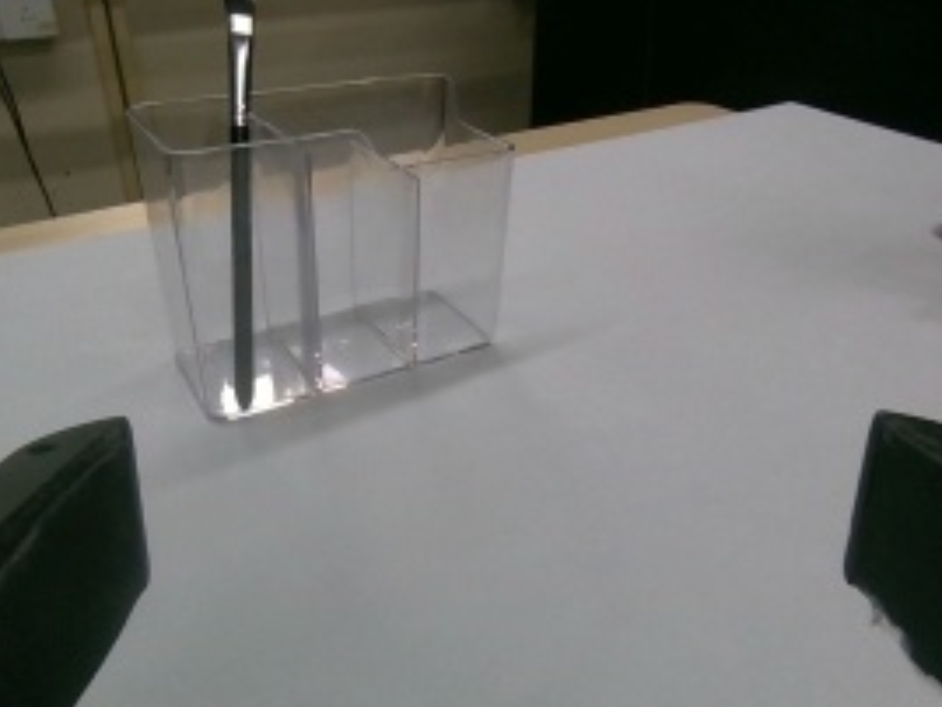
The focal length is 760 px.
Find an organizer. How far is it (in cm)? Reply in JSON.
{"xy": [376, 176], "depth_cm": 25.9}
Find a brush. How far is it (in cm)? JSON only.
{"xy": [243, 22], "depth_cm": 27.2}
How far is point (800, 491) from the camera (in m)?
0.259
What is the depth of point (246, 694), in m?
0.193
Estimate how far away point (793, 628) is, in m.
0.213
